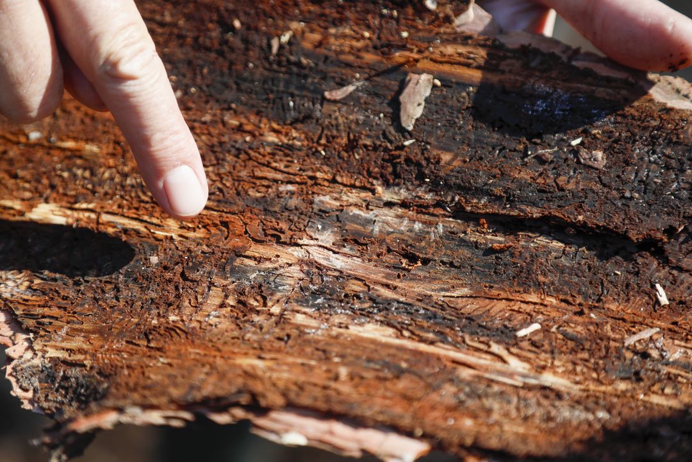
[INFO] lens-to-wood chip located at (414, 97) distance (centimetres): 16
